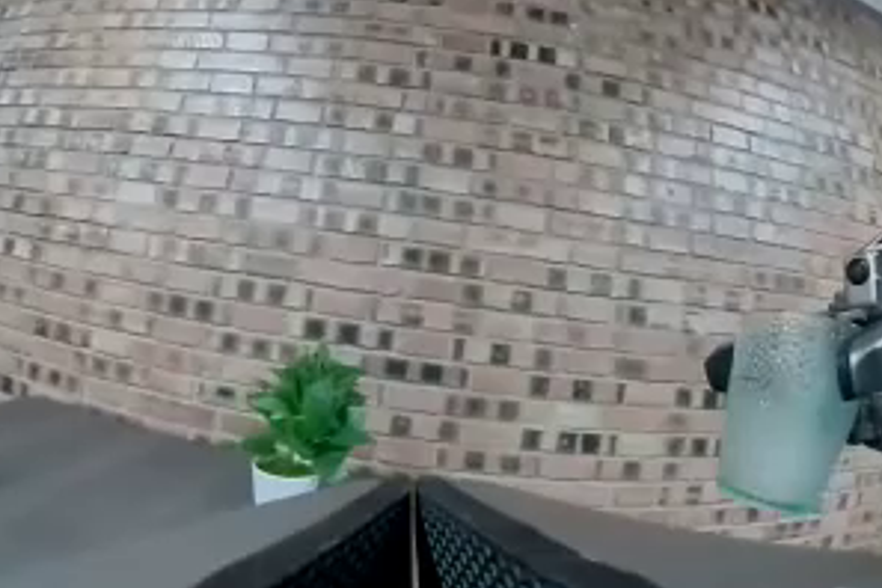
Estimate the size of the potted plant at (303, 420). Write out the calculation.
True span ≈ 19.4 cm
Edge pixels: (292, 362), (317, 488)
Span in pixels = √((317 - 292)² + (488 - 362)²) = 128 px
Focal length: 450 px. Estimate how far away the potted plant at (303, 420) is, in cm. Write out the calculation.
Distance = focal length · true span / span in pixels = 450 · 19.4 / 128 = 68.2 cm
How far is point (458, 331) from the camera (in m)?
0.945
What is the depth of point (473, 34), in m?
1.034
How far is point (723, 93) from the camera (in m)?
1.027
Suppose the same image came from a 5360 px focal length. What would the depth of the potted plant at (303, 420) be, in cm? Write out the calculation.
Distance = focal length · true span / span in pixels = 5360 · 19.4 / 128 = 812.4 cm
